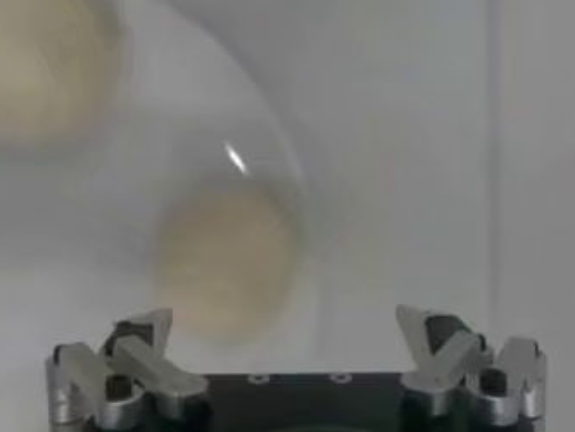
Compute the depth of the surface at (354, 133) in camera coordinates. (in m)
0.389 m
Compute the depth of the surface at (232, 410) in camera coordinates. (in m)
0.153 m
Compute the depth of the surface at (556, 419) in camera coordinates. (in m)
0.407 m
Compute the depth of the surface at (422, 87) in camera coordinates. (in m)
0.422 m
